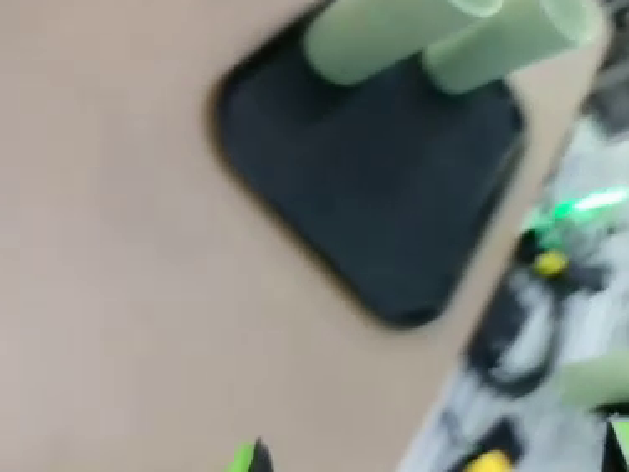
Depth estimate for pixel (102,168), please. Reply in plain English.
The depth is 15.4 inches.

For pixel (559,357) and pixel (40,41), which is farther from the camera? Reply in plain English.
Pixel (559,357).

Along the viewing direction, how far away is pixel (219,74)? Reply in plain English.
18.1 inches.

Estimate how far from the lens pixel (213,74) is. Reply in plain English.
17.9 inches from the camera.

